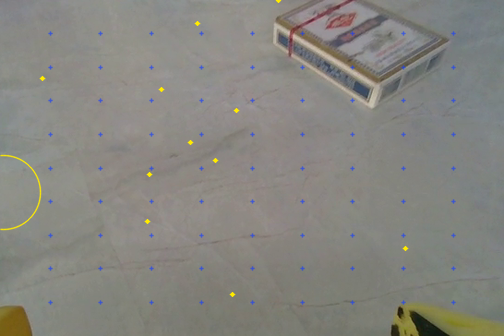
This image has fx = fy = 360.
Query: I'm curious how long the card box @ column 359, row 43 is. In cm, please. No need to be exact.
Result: Approx. 9 centimeters
